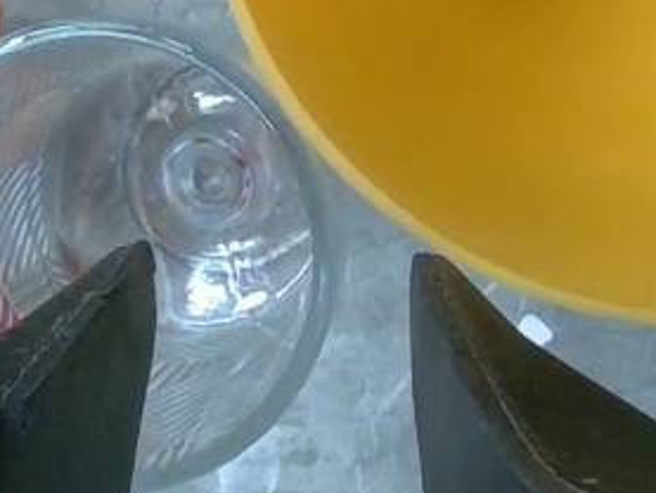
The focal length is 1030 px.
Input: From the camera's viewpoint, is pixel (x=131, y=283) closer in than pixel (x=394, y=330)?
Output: Yes
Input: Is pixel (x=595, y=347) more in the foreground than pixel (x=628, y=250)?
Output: No
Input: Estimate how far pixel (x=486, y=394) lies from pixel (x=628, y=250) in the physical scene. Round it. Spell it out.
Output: Two centimetres
